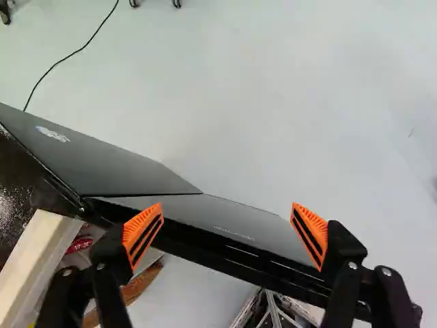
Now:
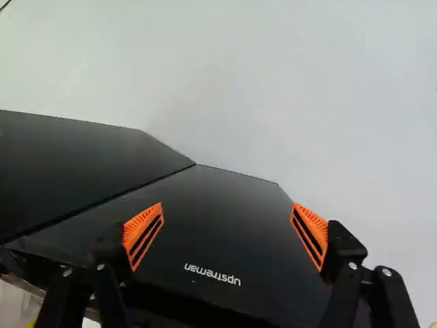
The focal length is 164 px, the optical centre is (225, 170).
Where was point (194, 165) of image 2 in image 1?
[202, 193]
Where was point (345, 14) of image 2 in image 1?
[325, 85]
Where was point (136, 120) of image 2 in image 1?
[155, 153]
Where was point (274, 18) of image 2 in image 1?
[272, 86]
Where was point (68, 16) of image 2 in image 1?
[114, 74]
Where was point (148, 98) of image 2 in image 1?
[168, 136]
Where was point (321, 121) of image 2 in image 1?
[313, 161]
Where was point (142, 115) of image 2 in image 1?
[161, 149]
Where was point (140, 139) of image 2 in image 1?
[158, 167]
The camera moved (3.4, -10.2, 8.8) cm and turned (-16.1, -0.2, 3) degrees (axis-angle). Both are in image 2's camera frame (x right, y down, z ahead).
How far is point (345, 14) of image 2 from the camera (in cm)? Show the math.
Match in image 1: (325, 85)
Lens distortion: too large to triangulate
Depth ≈ 76.0 cm
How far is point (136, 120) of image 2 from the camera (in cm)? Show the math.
Match in image 1: (155, 153)
Lens distortion: small
With the camera's turn undone = (155, 153) rotated by (16.1, 0.2, -3) degrees = (149, 108)
Parallax in x = 149 - 136 = 13 px
Pixels from centre = 149 - 225 = -76 px
Depth = (focal length · move right - pixels from centre · move ahead) / parallax = (164 · 3.4 - (-76) · 8.8) / 13 = (557.6 - (-668.8)) / 13 = 1226.4 / 13 = 94.3 cm
